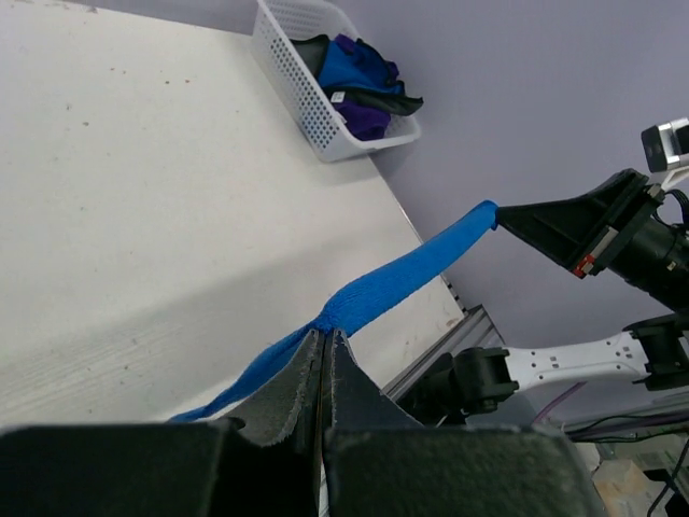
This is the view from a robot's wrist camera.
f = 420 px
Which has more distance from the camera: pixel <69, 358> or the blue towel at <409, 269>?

pixel <69, 358>

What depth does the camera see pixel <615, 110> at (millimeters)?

683 millimeters

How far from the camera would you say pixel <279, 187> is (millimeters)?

686 millimeters

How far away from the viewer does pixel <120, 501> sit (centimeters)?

3.0 centimeters

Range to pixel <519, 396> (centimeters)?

87.6 centimeters

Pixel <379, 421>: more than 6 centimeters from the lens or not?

yes

